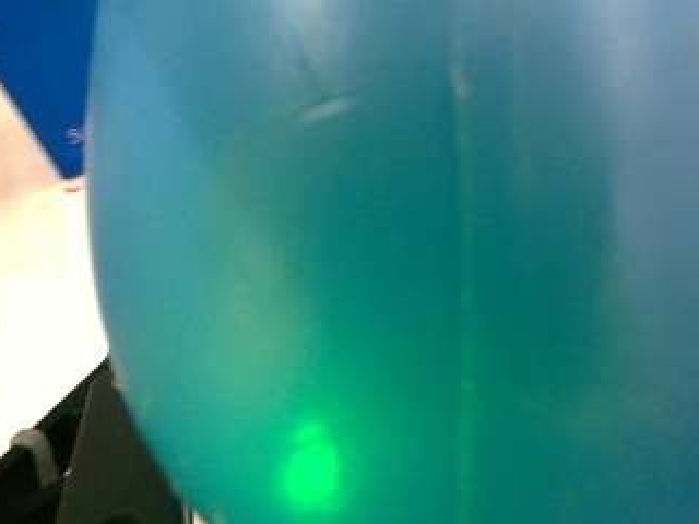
The surface at (73, 143) lies at roughly 0.306 m from the camera.
Comparing the surface at (68, 335) and the surface at (70, 182), the smaller distance from the camera belongs to the surface at (68, 335).
The surface at (25, 132) lies at roughly 0.360 m from the camera.
From the viewpoint of this photo, the surface at (75, 332) is 0.247 m away.
The surface at (44, 267) lies at a distance from the surface at (68, 335) of about 0.057 m.
From the viewpoint of this photo, the surface at (1, 70) is 0.266 m away.
